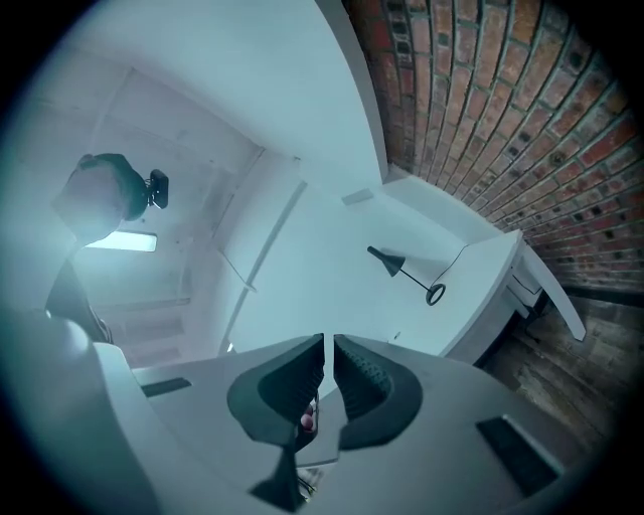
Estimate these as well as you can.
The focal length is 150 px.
- How much depth separates the surface at x=343, y=124 from the surface at x=309, y=288?
[1] 69 cm
[2] 117 cm
[3] 199 cm
- 1
- I need the actual distance from the surface at x=309, y=288 to the surface at x=311, y=145, not the on-screen one.
[1] 17 cm
[2] 57 cm
[3] 105 cm
[4] 31 cm
- 3
- Taking 90 cm as the threshold, is the surface at x=335, y=248 beyond it from the camera?
[1] Yes
[2] No
- 1
- Report the depth value at the surface at x=265, y=352.
[1] 7 cm
[2] 15 cm
[3] 29 cm
[4] 57 cm
- 1
- How far from the surface at x=234, y=246 is the surface at x=343, y=124?
[1] 651 cm
[2] 158 cm
[3] 321 cm
- 2
